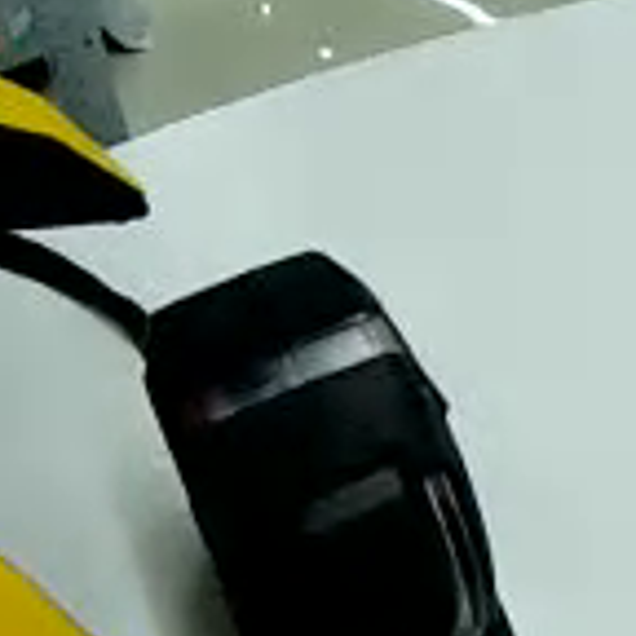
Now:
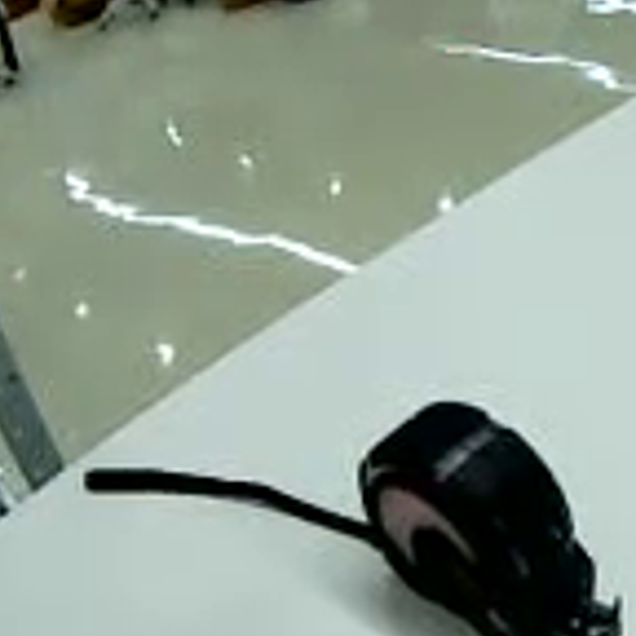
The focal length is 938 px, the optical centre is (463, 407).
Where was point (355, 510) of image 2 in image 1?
hidden
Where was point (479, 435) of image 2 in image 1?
[327, 345]
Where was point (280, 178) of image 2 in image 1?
out of view
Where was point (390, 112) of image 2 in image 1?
out of view
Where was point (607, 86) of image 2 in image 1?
out of view
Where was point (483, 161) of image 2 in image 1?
out of view
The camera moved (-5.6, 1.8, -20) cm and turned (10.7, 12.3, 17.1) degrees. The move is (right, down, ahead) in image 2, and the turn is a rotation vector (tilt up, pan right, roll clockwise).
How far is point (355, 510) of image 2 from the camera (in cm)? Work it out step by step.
In image 1: hidden, so can't triangulate
Depth by eye ≈ 43.4 cm
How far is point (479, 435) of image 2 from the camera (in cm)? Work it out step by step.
In image 1: (327, 345)
Lens distortion: small
Corrected for the turn = (327, 345) rotated by (-10.7, -12.3, -17.1) degrees = (125, 598)
Disparity in x = 125 - 479 = -354 px
Pixels from centre = 125 - 463 = -338 px
Depth = (focal length × move right - pixels from centre × move ahead) / disparity = (938 × (-5.6) - (-338) × (-20)) / (-354) = (-5252.8 - 6760) / (-354) = -12012.8 / (-354) = 33.9 cm
